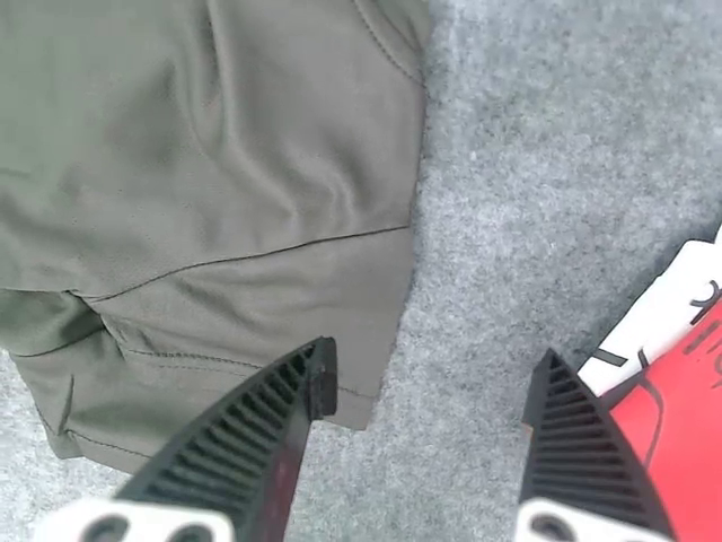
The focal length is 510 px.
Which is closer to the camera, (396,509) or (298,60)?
(298,60)

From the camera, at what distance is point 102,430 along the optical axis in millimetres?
243

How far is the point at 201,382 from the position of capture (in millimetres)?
240

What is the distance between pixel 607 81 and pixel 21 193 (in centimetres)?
24.3

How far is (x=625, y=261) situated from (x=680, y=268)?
0.021 meters

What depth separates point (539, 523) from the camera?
0.244 feet

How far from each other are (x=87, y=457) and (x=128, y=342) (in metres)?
0.067

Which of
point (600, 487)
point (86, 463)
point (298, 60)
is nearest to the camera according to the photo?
point (600, 487)

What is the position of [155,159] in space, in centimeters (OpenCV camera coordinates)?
(-8.2, -4.4, 20.9)

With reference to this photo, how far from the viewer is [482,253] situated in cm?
22.3

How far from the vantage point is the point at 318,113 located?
203 millimetres

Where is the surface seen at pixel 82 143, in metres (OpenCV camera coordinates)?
(-0.110, -0.050, 0.207)

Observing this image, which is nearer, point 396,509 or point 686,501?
point 686,501

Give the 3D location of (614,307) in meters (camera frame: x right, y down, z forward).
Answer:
(0.115, 0.018, 0.229)

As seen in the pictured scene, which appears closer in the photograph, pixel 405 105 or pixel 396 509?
pixel 405 105

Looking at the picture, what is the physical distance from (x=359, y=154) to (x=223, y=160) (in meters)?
0.056

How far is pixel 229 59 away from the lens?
0.195 meters

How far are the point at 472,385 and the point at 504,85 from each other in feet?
0.434

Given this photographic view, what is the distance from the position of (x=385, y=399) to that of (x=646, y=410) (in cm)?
10.8

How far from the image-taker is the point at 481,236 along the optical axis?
8.70 inches

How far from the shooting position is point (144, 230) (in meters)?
0.217

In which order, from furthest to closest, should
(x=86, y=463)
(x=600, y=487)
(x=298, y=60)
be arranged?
(x=86, y=463), (x=298, y=60), (x=600, y=487)

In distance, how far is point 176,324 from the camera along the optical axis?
23.0cm
